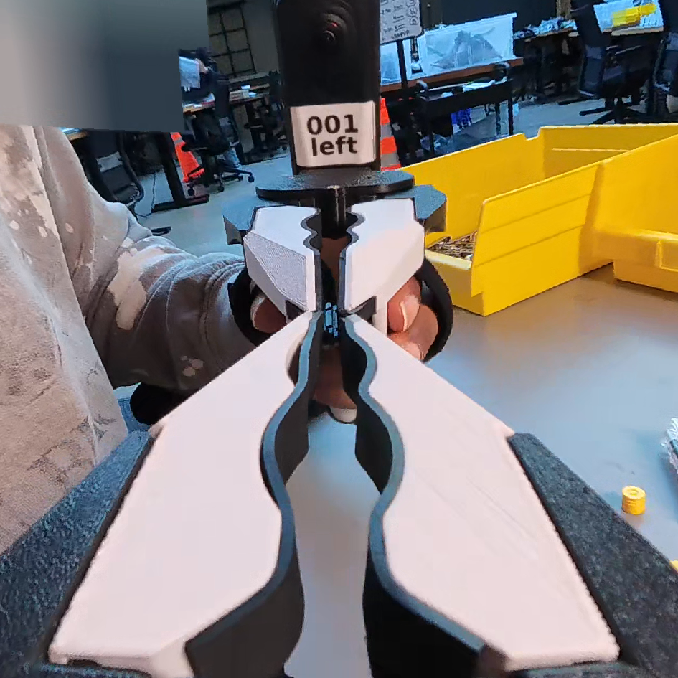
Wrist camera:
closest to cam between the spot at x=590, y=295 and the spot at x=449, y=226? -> The spot at x=590, y=295.
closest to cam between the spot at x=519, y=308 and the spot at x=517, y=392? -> The spot at x=517, y=392.
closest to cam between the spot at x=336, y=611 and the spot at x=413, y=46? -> The spot at x=336, y=611.
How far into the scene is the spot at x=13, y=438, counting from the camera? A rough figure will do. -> 0.24 m.
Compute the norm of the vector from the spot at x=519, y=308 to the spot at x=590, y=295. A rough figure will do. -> 0.06 m.
